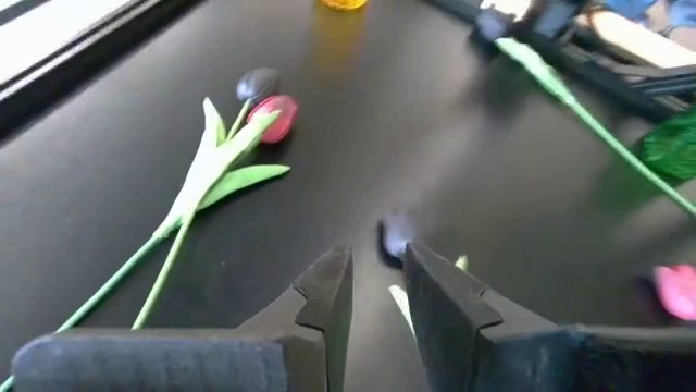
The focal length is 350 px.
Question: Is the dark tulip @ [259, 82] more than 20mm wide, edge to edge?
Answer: yes

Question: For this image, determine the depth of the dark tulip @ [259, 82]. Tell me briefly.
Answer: About 314mm from the camera.

